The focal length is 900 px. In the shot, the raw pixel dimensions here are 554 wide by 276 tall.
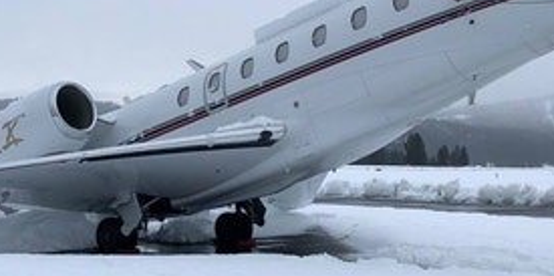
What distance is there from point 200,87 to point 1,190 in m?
3.51

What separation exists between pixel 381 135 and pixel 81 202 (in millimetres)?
4838

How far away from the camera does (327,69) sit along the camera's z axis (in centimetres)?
1265

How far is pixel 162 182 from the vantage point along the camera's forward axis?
13507mm

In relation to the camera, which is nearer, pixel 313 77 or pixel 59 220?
pixel 313 77

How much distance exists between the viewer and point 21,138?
47.7 ft

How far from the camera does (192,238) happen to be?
56.9 feet

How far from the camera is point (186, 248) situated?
51.4 ft

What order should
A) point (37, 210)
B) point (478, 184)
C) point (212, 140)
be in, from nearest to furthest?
point (212, 140) → point (37, 210) → point (478, 184)

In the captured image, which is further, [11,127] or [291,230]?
[291,230]

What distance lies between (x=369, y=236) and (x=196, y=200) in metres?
3.19

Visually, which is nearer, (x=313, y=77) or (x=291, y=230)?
(x=313, y=77)

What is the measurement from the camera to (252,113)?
44.0 ft

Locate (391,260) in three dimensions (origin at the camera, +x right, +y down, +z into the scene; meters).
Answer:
(1.42, 1.55, 11.84)

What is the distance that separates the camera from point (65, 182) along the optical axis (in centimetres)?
1313

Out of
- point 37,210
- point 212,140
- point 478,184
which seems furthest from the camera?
point 478,184

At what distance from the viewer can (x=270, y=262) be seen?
34.6ft

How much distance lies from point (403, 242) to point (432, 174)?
3369 centimetres

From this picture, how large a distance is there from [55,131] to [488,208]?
17.2 m

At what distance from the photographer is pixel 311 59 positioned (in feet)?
42.1

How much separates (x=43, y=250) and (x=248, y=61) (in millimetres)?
4741

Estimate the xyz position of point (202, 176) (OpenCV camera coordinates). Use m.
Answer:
(-1.10, 0.56, 13.29)

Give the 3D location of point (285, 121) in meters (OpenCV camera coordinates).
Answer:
(0.10, -0.23, 12.94)
